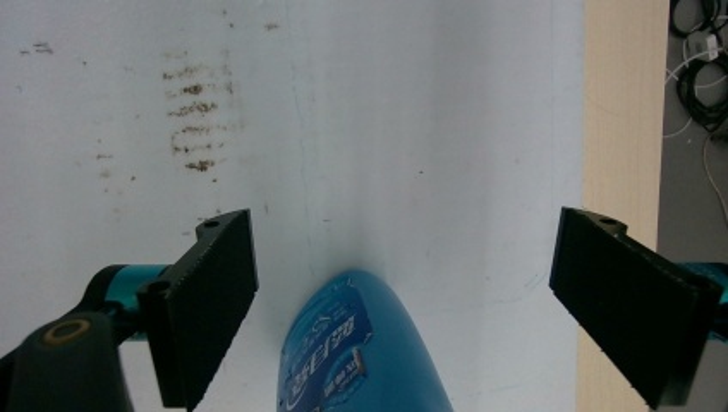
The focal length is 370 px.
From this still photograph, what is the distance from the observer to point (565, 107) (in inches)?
10.55

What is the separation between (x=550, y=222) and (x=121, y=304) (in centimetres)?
28.0

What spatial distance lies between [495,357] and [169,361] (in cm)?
27.4

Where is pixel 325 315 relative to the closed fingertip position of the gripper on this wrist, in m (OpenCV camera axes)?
(-0.030, 0.054, 0.100)

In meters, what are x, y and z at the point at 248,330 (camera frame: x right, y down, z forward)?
(-0.077, 0.083, 0.249)

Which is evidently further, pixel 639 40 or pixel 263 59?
pixel 639 40

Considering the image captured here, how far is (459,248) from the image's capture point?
0.879ft

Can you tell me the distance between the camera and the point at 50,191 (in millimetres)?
217

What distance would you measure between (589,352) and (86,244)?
392mm

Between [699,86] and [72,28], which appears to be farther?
[699,86]

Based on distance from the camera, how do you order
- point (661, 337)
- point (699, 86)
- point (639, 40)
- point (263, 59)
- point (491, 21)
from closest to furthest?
point (661, 337) → point (263, 59) → point (491, 21) → point (639, 40) → point (699, 86)

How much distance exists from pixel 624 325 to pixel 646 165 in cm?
30.2

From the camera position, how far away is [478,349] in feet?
0.930

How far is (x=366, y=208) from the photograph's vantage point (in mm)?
252

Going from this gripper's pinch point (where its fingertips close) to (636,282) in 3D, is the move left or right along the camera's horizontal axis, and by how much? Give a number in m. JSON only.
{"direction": "right", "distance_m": 0.046}

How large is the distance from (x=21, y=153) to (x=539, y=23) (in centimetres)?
33.5

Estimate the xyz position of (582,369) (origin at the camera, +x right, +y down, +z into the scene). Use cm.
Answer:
(19.2, 14.2, 32.3)

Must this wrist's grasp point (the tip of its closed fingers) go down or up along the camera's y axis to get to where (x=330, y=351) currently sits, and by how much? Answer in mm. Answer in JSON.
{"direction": "down", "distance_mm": 61}

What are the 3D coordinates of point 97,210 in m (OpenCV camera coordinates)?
(-0.160, 0.002, 0.223)

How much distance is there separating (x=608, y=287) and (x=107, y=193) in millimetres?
252

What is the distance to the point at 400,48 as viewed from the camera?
242mm

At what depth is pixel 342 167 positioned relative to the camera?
245 millimetres

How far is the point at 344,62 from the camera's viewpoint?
0.236m

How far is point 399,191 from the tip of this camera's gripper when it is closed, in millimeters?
144

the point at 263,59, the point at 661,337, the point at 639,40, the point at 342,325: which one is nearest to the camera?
the point at 661,337

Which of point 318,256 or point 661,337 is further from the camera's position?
point 318,256

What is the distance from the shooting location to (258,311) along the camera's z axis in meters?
0.249
